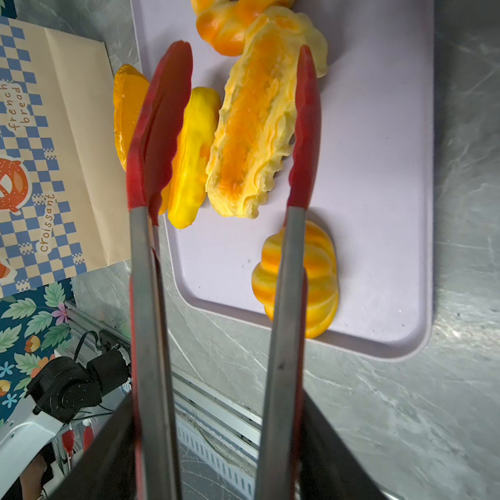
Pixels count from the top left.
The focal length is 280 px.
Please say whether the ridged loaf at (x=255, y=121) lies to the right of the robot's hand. yes
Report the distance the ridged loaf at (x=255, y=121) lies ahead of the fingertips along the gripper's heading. Something like 15.2 cm.
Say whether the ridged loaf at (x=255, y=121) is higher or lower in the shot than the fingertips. The ridged loaf at (x=255, y=121) is higher in the shot.
